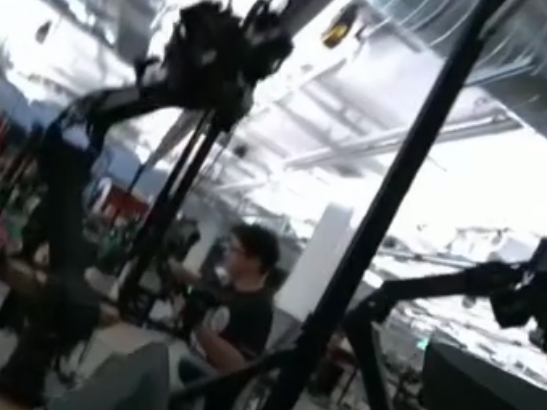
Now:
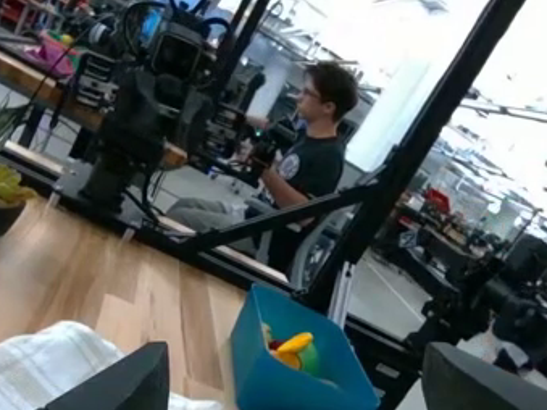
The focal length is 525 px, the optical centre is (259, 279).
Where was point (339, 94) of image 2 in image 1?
[263, 250]
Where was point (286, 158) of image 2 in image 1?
[217, 313]
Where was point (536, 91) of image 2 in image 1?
[445, 239]
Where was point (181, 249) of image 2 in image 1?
out of view
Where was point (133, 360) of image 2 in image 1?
on the gripper
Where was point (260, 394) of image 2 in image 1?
out of view
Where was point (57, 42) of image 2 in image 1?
out of view
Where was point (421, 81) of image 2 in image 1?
[343, 233]
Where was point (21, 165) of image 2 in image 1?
out of view
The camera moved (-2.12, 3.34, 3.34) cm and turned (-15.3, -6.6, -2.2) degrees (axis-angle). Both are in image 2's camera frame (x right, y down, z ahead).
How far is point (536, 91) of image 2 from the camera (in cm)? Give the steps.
Same point in image 1: (445, 239)
Lens distortion: small
With the camera's turn undone = (445, 239) rotated by (15.3, 6.6, 2.2) degrees = (535, 95)
Disparity in y = 95 − 91 = 4 px, too small to triangulate
Depth by eye ≈ 411.4 cm
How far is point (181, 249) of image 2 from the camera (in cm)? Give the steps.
Same point in image 1: out of view, so can't triangulate
Depth by eye ≈ 76.7 cm
